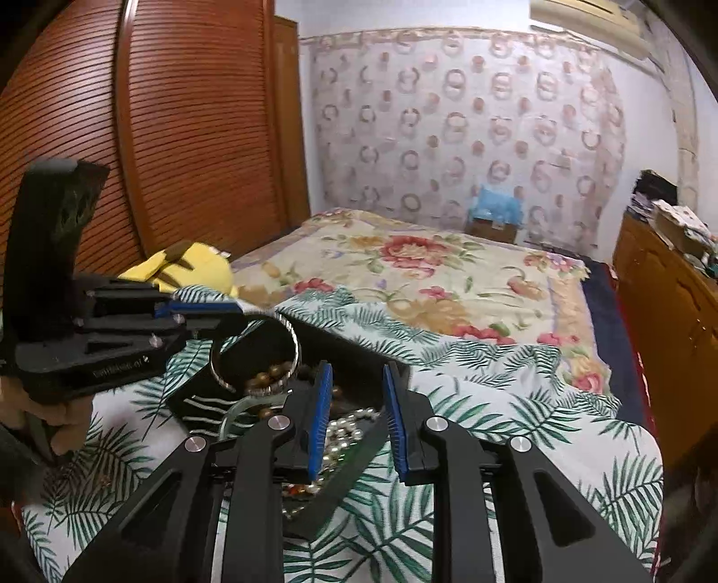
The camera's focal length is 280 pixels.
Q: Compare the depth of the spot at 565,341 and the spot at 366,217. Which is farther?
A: spot at 366,217
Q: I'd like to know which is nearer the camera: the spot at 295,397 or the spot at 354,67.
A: spot at 295,397
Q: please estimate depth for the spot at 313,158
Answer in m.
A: 2.05
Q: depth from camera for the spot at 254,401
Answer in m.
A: 0.18
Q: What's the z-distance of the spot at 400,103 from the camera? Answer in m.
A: 1.55
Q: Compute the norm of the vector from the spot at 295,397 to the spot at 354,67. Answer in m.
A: 2.27
